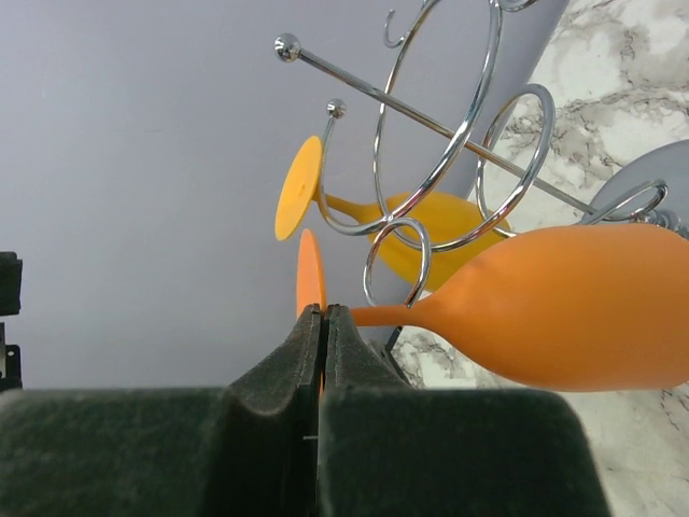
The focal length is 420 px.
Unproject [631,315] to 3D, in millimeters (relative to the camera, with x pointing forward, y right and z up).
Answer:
(135, 92, -17)

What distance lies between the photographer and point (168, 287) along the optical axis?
0.565m

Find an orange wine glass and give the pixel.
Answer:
(571, 312)

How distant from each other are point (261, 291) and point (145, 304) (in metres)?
0.154

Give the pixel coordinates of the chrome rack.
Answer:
(436, 141)

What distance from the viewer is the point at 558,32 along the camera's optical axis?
1.654 feet

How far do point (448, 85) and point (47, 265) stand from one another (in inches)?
22.01

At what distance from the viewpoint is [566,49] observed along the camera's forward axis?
1.580ft

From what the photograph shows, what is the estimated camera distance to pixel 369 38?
0.515 m

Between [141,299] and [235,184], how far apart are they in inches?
7.91

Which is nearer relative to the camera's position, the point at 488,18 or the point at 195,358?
the point at 488,18

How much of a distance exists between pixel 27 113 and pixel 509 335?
54.3 centimetres

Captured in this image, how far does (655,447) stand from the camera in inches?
11.04

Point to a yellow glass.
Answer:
[431,231]

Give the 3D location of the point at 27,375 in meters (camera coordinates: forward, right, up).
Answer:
(0.564, -0.433, -0.154)

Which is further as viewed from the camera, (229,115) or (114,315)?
(114,315)

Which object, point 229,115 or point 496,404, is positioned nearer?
point 496,404

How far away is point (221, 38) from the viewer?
477 mm

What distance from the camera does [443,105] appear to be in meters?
0.565

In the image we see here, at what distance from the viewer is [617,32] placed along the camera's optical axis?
421mm
